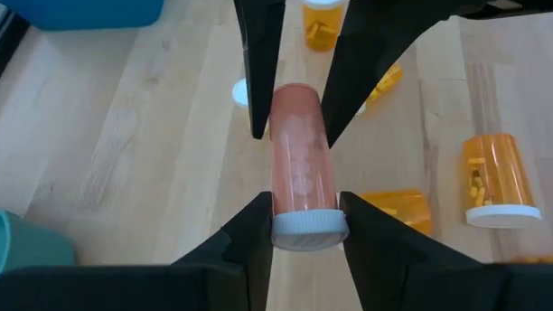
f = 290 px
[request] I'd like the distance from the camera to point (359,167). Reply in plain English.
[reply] Estimated at 26.7 cm.
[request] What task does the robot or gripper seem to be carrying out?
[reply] Handling or sorting pill bottles
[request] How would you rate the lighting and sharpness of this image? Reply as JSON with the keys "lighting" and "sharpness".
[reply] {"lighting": "bright", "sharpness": "slightly soft"}
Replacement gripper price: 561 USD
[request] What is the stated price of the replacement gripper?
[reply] 561 USD
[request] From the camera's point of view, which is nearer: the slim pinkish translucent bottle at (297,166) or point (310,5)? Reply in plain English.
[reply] The slim pinkish translucent bottle at (297,166), it seems.
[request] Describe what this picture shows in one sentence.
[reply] Black gripper fingers hold a slim pinkish translucent bottle with a white cap above a light wooden surface where several orange bottles with white caps are lying.
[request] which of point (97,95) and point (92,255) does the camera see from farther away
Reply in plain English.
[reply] Point (97,95), I'd say.
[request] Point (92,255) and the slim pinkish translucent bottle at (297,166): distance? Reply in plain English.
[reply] It's about 25.5 cm.
